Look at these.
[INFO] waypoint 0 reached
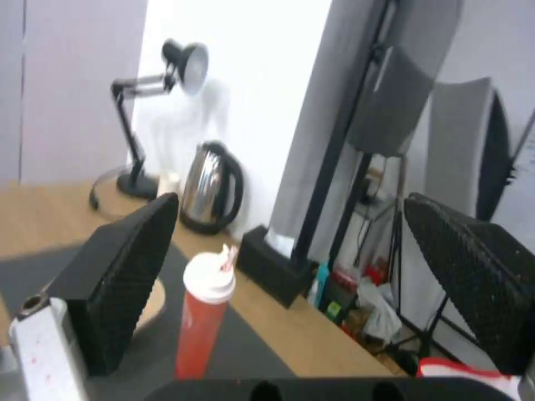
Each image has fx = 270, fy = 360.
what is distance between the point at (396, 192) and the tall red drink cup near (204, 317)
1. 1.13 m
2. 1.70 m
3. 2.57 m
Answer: 3.
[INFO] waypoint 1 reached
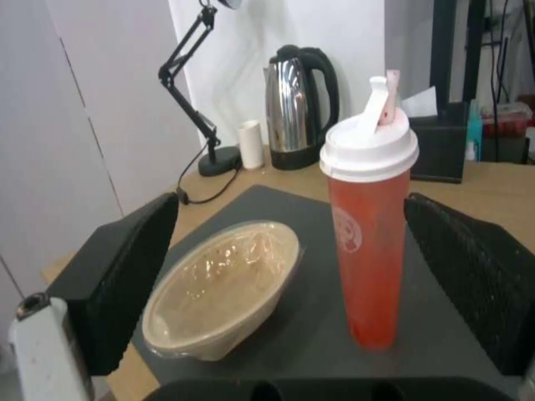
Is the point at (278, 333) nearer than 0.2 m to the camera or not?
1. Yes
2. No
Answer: 2.
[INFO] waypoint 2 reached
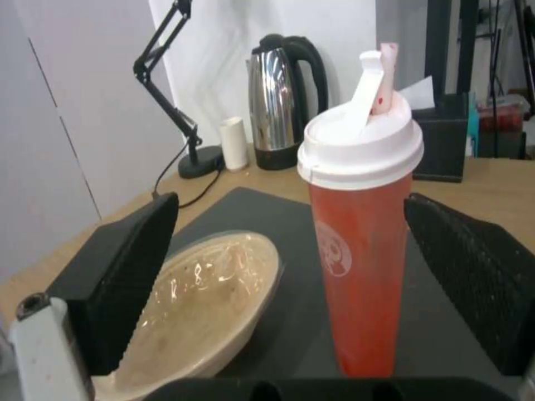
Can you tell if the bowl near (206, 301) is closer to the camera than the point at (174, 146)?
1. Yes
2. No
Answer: 1.
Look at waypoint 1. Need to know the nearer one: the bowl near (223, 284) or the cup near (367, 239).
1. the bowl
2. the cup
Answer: 2.
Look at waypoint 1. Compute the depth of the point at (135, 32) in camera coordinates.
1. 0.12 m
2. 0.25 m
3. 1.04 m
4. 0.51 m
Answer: 3.
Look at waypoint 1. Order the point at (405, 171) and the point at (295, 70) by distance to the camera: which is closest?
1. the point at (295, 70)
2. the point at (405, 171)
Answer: 2.
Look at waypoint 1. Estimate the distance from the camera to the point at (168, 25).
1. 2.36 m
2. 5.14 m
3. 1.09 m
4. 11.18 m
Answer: 3.
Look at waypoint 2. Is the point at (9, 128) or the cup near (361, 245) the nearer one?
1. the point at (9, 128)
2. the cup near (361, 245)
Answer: 2.
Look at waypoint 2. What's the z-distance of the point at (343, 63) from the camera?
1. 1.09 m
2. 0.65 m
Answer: 2.
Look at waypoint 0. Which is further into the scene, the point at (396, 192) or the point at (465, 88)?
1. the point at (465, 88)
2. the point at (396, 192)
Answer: 2.
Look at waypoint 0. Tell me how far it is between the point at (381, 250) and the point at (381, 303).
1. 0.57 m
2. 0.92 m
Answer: 2.
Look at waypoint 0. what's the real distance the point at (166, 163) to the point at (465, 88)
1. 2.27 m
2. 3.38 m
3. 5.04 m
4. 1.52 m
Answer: 4.
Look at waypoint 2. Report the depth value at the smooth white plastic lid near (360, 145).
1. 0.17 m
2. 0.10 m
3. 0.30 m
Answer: 1.
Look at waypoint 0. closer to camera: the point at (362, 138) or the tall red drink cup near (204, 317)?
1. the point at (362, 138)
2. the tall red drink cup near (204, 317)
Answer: 2.
